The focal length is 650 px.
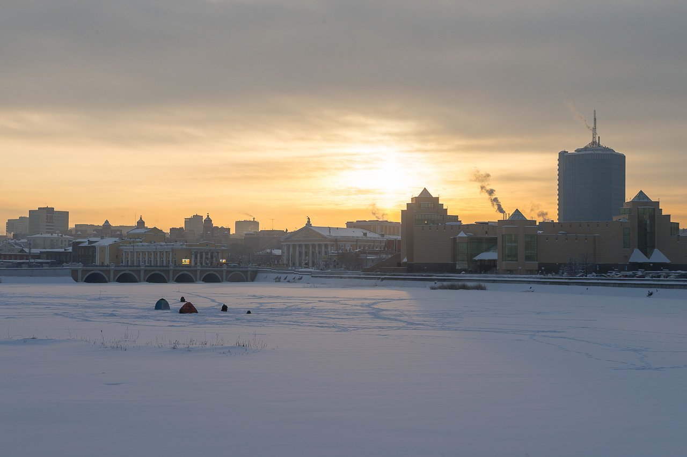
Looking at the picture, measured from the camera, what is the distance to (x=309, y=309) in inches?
2258

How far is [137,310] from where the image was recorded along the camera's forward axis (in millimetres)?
54062

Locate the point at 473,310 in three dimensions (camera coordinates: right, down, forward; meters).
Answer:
(11.00, 6.95, 55.16)

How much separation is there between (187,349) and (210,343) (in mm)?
2969

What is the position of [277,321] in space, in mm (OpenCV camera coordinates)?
(-4453, 6255, 43656)

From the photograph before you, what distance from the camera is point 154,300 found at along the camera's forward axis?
72.6 m

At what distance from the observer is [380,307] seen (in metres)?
62.1

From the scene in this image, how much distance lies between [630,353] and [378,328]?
49.9 ft

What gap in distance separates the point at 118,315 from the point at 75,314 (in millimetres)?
4029

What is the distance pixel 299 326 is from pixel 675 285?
58375 millimetres

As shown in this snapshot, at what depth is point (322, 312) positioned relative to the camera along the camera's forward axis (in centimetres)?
5400

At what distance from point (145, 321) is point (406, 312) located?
20.9 meters

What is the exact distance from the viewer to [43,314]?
1925 inches

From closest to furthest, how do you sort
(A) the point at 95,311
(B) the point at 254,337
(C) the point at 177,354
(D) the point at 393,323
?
(C) the point at 177,354 → (B) the point at 254,337 → (D) the point at 393,323 → (A) the point at 95,311

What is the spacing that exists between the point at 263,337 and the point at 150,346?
628cm

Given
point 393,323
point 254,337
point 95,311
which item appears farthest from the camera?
point 95,311

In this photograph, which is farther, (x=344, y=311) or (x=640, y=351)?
(x=344, y=311)

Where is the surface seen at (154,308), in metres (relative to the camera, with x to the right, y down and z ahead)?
(-16.44, 6.99, 56.62)

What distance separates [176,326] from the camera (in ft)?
129

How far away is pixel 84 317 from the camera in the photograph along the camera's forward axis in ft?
149

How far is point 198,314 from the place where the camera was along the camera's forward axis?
50500 mm

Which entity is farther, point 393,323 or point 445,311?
point 445,311

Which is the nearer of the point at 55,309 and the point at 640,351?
the point at 640,351
